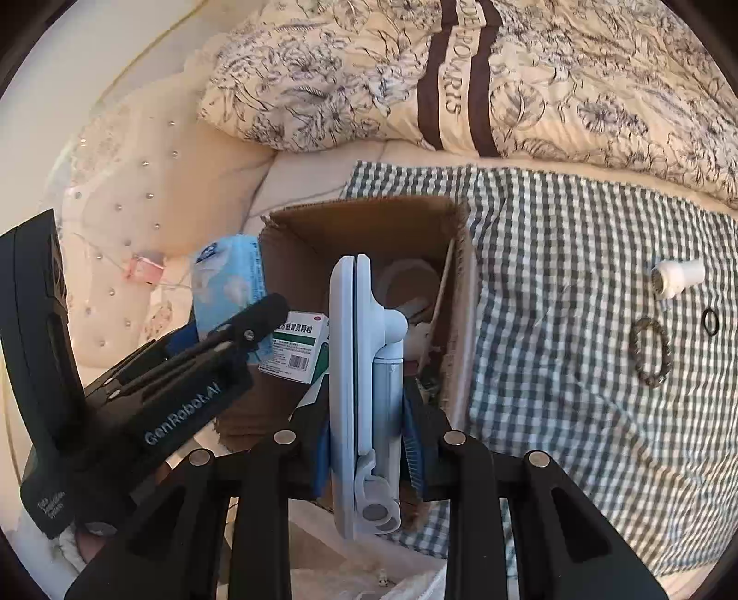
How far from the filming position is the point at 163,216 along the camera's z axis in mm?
557

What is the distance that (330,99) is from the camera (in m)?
0.446

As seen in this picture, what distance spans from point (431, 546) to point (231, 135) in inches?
33.94

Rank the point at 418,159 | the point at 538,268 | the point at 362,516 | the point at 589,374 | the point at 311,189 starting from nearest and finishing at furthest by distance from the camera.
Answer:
the point at 362,516 < the point at 589,374 < the point at 538,268 < the point at 418,159 < the point at 311,189

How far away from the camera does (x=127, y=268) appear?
538 millimetres

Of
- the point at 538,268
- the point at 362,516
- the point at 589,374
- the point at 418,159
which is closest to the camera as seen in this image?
the point at 362,516

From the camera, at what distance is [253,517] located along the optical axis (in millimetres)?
47

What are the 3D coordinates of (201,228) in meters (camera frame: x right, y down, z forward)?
(-0.407, -0.191, 0.595)

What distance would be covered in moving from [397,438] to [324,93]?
1.953 feet

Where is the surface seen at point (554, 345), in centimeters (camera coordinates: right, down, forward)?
(20.8, 4.3, 26.4)

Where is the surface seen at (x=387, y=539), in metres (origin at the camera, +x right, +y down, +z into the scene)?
(0.029, 0.334, 0.306)

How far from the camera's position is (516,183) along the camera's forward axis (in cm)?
32.8

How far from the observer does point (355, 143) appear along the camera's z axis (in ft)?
1.602

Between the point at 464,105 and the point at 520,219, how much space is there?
0.644 feet

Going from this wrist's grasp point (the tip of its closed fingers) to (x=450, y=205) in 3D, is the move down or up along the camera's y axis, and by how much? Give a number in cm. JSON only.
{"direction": "up", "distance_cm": 12.5}

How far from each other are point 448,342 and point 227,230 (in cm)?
60.2

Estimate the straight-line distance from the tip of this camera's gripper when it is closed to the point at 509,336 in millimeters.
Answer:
228

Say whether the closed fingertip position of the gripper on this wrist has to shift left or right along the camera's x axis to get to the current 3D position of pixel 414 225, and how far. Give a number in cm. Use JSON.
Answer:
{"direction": "right", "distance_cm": 4.8}

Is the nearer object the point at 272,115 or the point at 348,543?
the point at 348,543

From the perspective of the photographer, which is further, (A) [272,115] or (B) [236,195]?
(B) [236,195]

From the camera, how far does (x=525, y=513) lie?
0.052 m

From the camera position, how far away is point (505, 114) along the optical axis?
1.001 ft

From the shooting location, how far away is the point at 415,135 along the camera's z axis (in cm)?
39.9

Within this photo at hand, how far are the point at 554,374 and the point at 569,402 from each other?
0.124ft

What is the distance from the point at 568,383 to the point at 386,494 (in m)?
0.262

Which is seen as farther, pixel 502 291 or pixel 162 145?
pixel 162 145

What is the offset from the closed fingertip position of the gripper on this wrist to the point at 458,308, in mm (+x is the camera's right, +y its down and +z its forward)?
(67, -35, 77)
